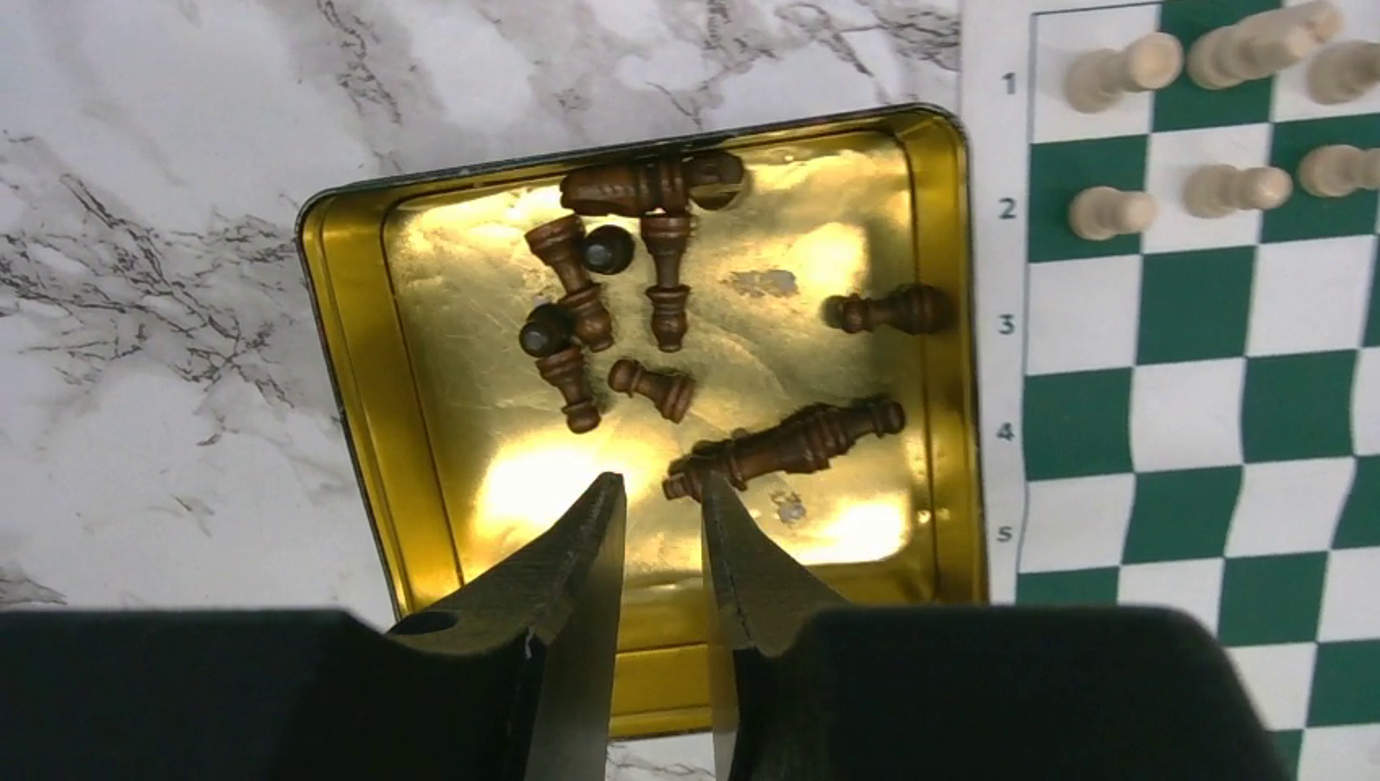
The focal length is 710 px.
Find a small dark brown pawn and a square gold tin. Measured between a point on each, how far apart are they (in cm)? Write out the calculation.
Small dark brown pawn: pixel (668, 386), depth ≈ 22.7 cm
Square gold tin: pixel (845, 223), depth ≈ 22.3 cm
Gap across the image ≈ 7.6 cm
Depth gap = 22.7 − 22.3 = 0.4 cm
Straight-line distance = √(gap across the image² + depth gap²) = √(7.6² + 0.4²) = 7.6 cm
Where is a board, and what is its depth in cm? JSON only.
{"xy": [1180, 337], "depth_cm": 23.2}
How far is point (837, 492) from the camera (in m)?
0.245
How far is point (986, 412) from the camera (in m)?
0.240
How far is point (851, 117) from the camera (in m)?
0.168
